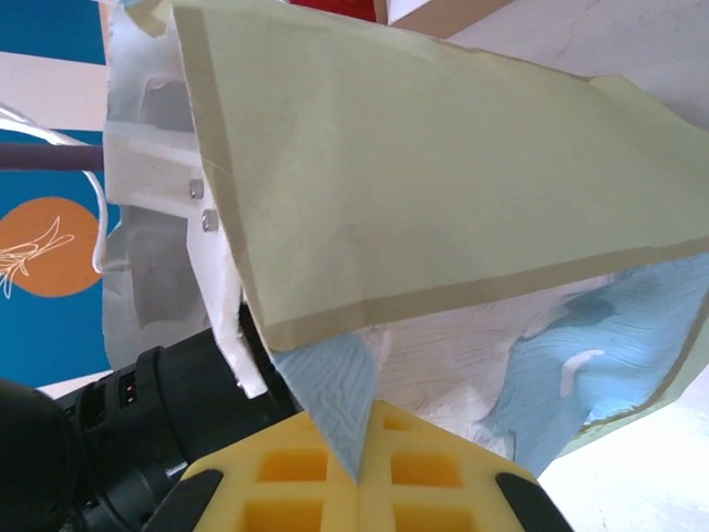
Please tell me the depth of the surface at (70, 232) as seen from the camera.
28.0 inches.
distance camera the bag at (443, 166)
3.9 inches.
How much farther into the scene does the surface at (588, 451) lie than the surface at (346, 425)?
8.7 inches.
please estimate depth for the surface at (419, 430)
3.0 inches.
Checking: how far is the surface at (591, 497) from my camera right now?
11.6 inches.
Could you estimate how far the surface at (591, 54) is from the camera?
10.2 inches.
